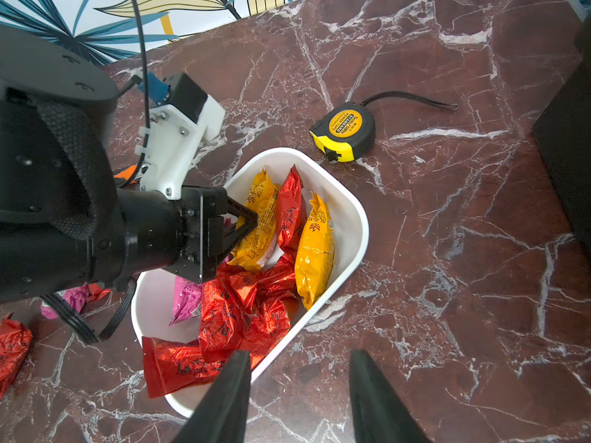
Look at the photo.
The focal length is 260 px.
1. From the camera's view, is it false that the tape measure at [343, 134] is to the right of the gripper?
no
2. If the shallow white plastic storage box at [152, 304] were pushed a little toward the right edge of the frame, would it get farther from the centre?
no
